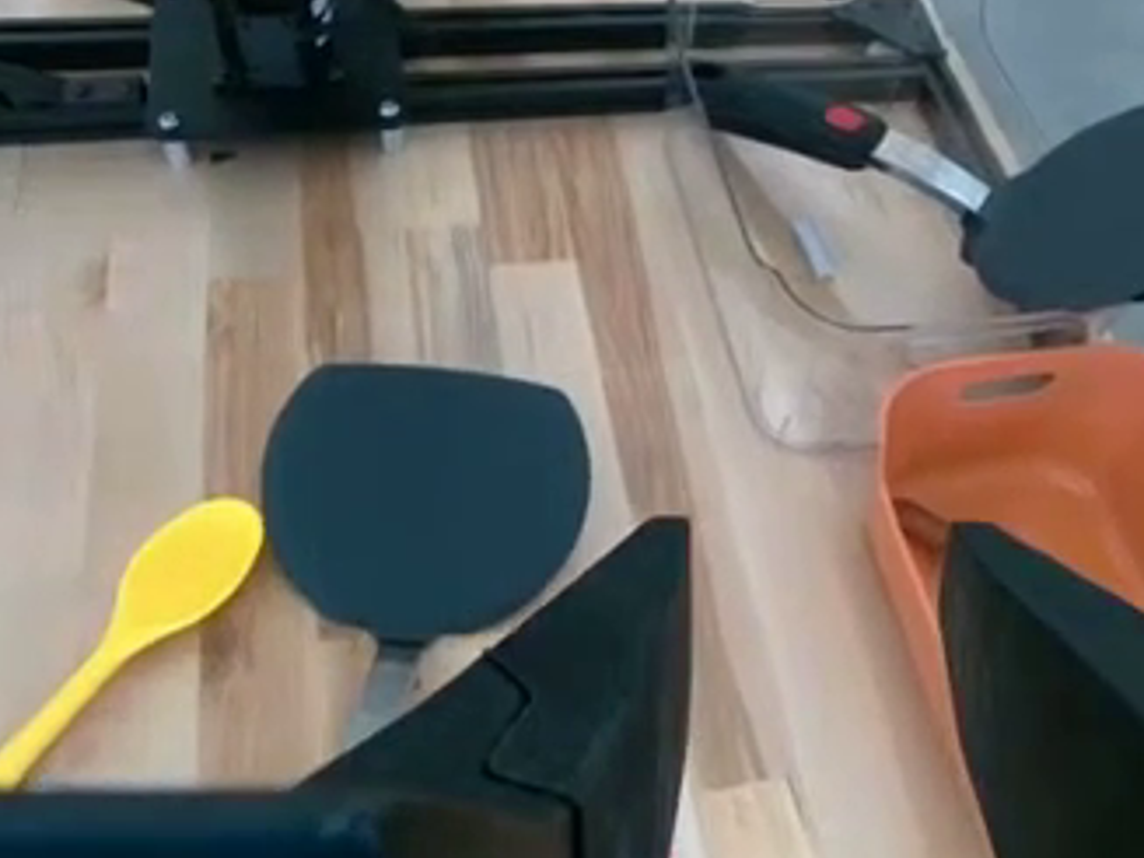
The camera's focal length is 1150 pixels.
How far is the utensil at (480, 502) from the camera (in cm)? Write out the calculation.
Physical size ≈ 12.7 cm
Endpoints: (283, 576), (588, 463)
Size in the image = √((588 − 283)² + (576 − 463)²) = 325 px
Depth = focal length × physical size ÷ size in the image = 1150 × 12.7 ÷ 325 = 44.9 cm
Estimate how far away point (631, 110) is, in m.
0.647
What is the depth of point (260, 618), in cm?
44.5
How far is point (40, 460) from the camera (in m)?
0.470
